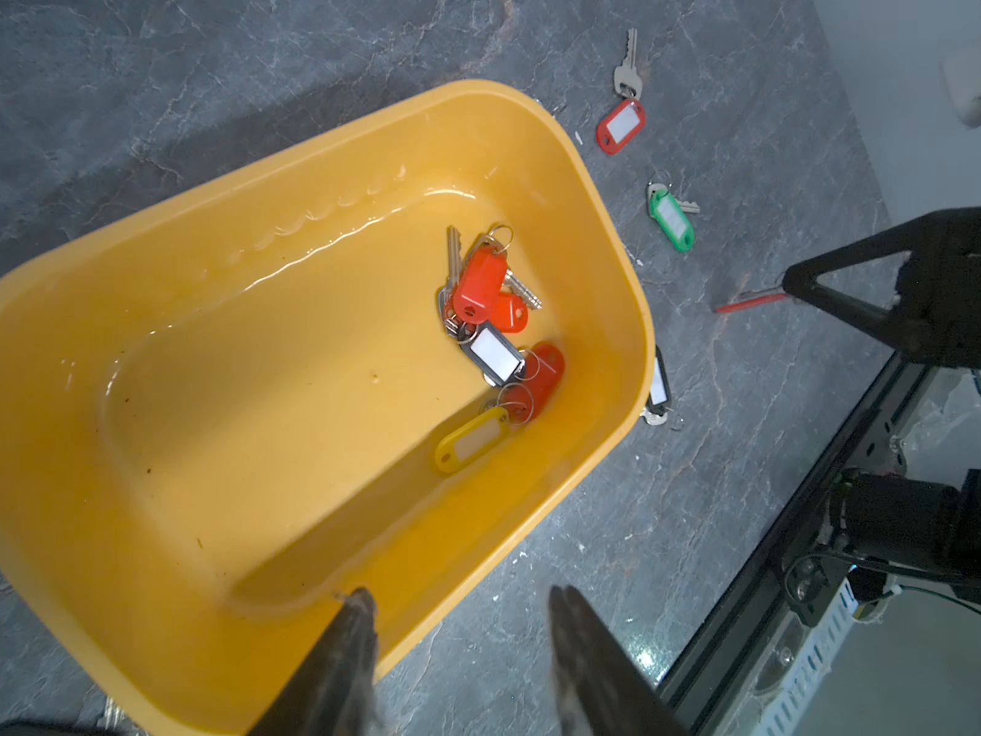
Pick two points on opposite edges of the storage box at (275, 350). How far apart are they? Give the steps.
Physical size ~ 16.6 cm
Opposite edges: (203, 185), (407, 653)
Size in pixels = sqrt((407 - 203)**2 + (653 - 185)**2) = 511 px
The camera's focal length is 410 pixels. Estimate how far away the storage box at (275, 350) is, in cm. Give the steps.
Depth = focal length * physical size / size in pixels = 410 * 16.6 / 511 = 13.3 cm
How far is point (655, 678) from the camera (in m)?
0.28
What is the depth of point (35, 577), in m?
0.11
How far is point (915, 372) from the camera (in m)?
0.43
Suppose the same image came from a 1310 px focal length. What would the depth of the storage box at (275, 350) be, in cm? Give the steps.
Depth = focal length * physical size / size in pixels = 1310 * 16.6 / 511 = 42.6 cm
